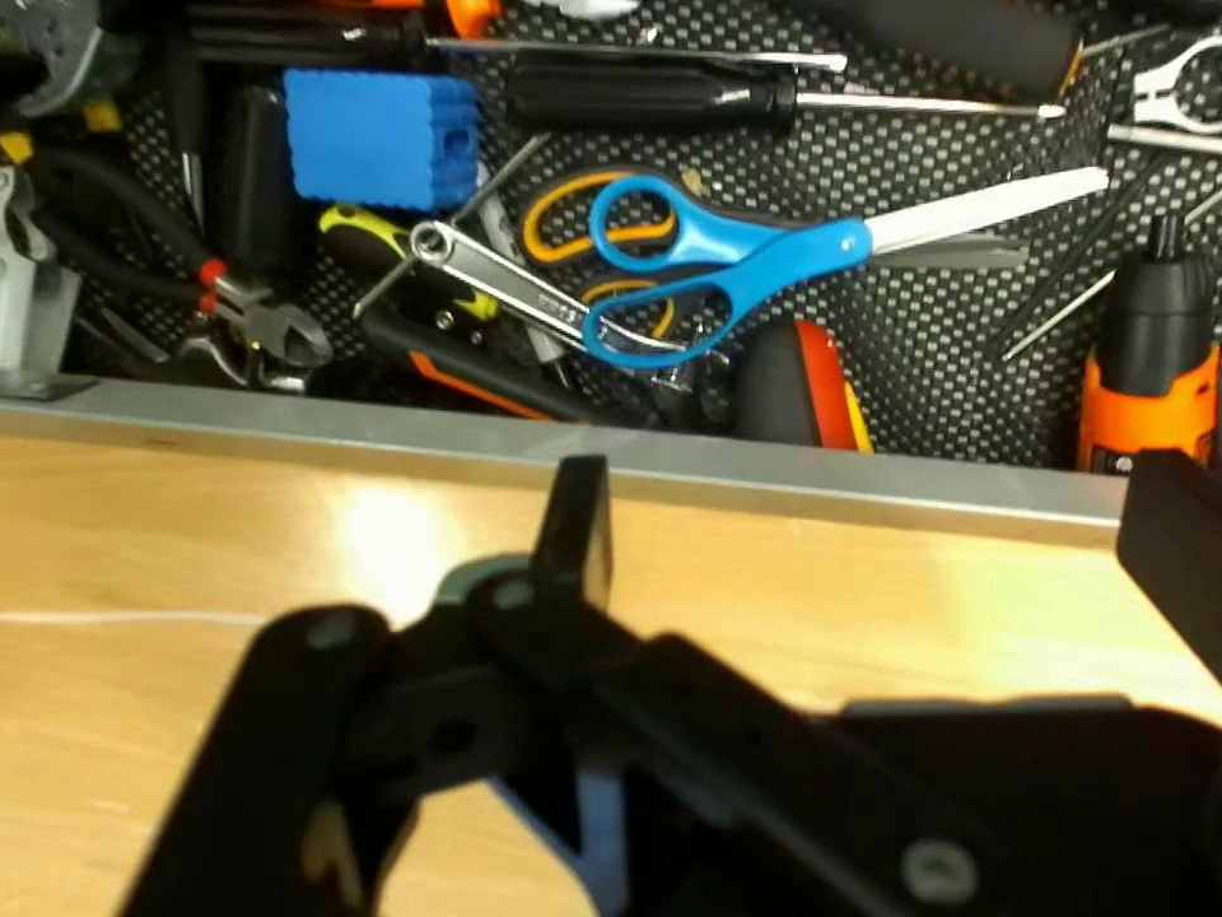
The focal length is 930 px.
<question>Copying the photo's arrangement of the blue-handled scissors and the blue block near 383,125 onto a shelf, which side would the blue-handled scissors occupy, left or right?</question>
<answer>right</answer>
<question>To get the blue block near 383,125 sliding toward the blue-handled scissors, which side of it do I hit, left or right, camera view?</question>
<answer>left</answer>
